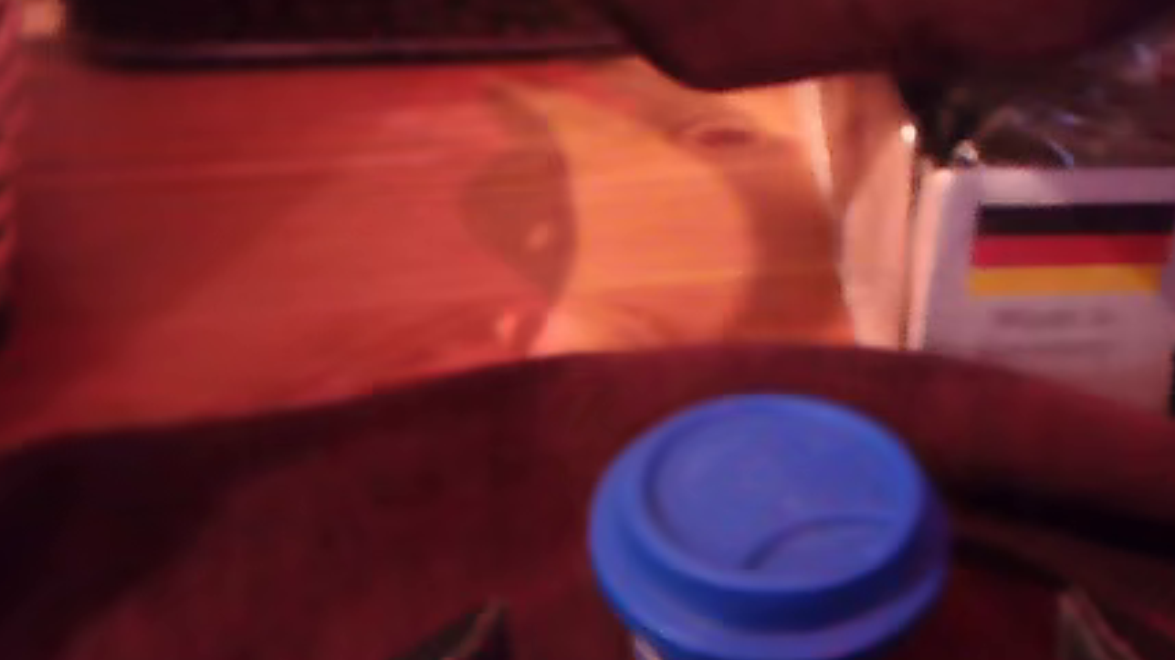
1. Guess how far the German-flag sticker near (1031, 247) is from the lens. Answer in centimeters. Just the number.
16.3
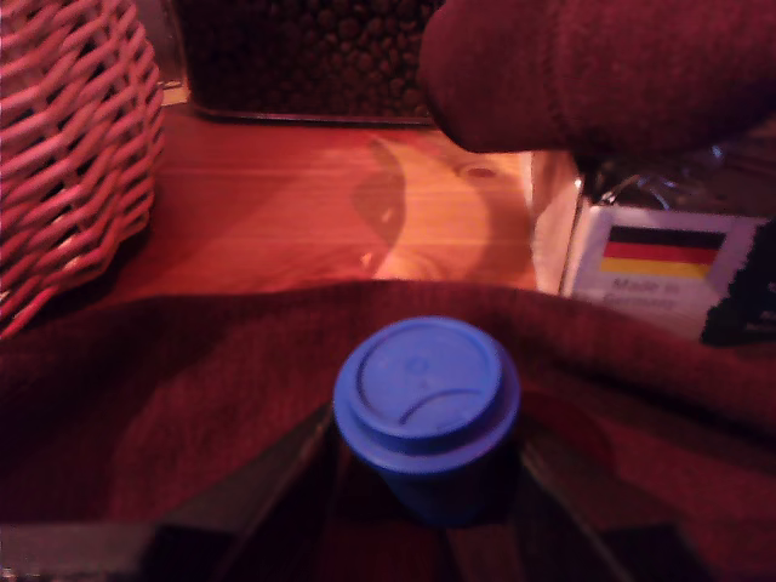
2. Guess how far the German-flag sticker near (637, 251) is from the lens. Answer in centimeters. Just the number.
13.8
